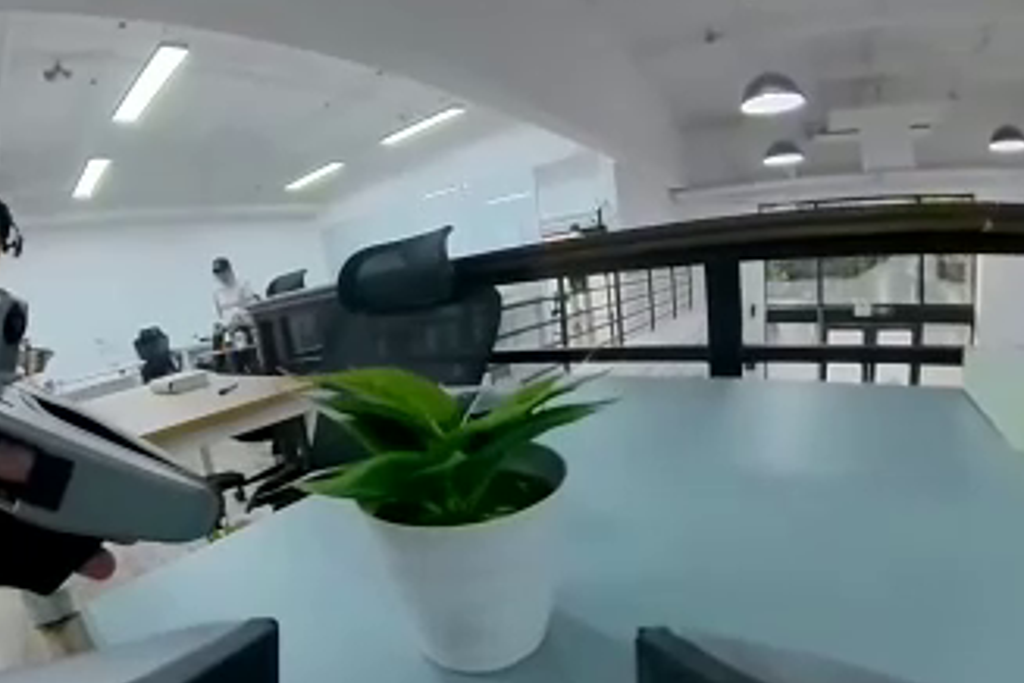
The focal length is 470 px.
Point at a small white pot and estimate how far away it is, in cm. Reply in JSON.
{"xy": [477, 590], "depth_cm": 19.8}
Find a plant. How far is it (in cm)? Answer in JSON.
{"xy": [443, 462], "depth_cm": 20.1}
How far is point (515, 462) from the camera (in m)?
0.221
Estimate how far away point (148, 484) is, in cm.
15.2
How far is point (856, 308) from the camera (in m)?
5.422
